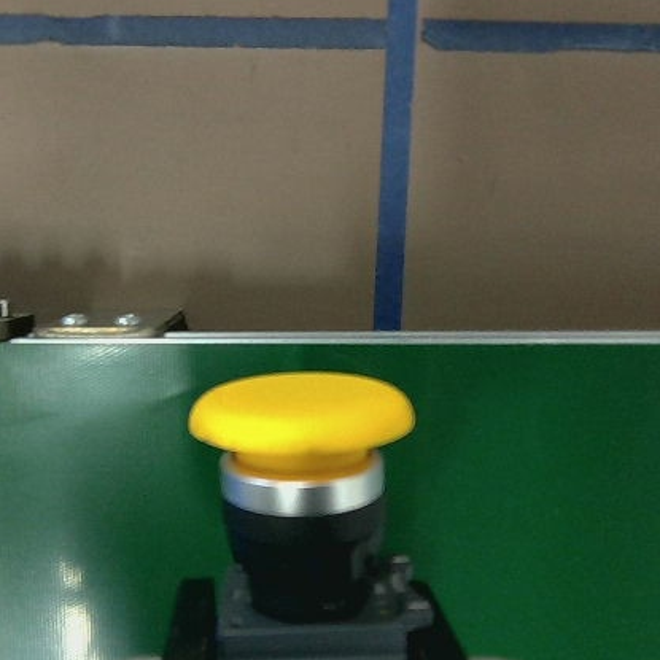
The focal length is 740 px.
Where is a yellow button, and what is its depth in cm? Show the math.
Location: (290, 425)
Opposite edges: (190, 425), (412, 425)
Size in the image = 412 - 190 = 222 px
Real size: about 4.1 cm
Depth = focal length * real size / size in the image = 740 * 4.1 / 222 = 13.7 cm
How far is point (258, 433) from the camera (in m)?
0.125
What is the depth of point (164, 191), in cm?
25.9
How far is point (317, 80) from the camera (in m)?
0.253
